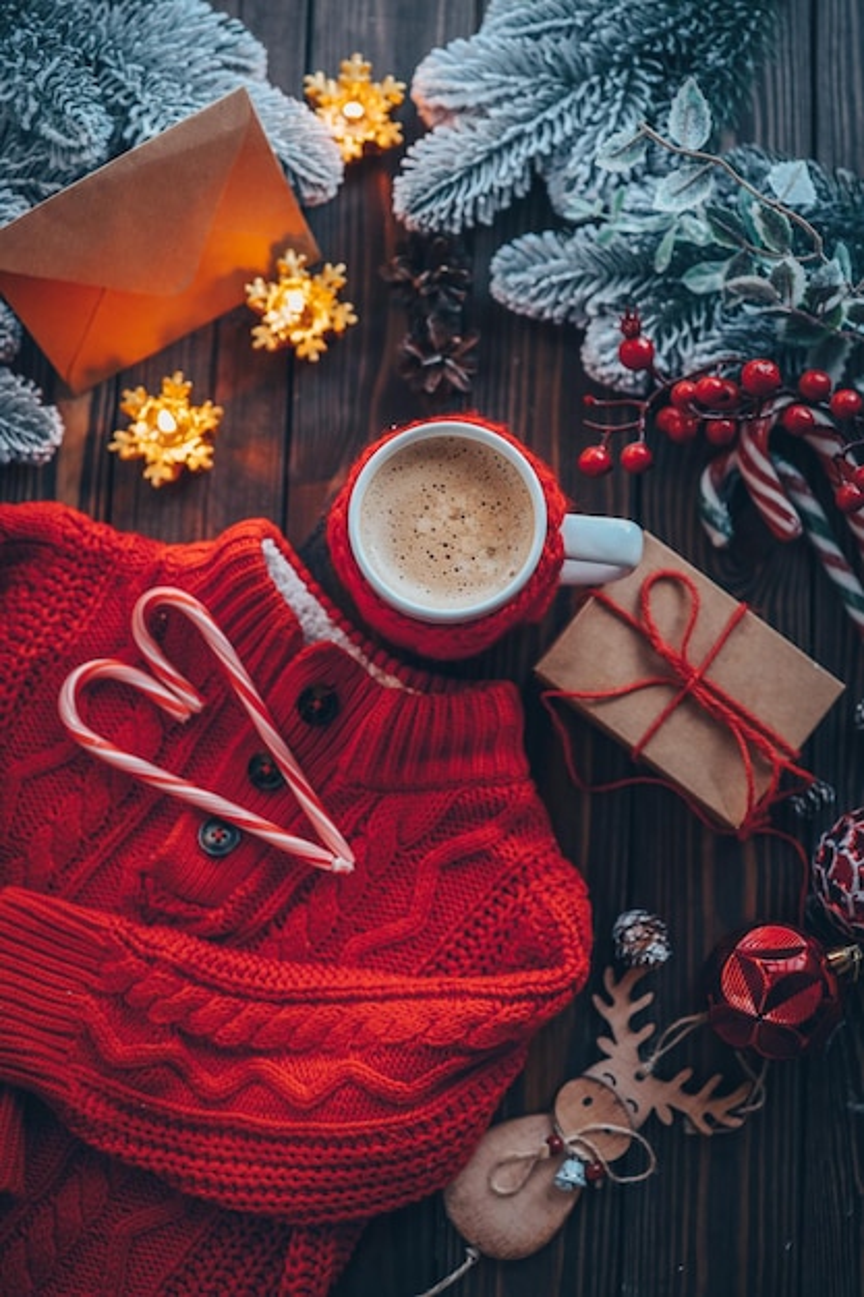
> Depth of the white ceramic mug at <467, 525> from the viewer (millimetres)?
817 millimetres.
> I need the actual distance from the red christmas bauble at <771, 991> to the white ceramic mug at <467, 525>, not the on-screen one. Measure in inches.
9.3 inches.
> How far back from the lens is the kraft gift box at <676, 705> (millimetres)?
855 millimetres.
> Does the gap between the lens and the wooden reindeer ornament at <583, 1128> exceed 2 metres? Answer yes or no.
No.
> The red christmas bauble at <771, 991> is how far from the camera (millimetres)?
822 millimetres.
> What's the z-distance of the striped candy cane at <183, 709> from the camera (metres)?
0.840 metres.
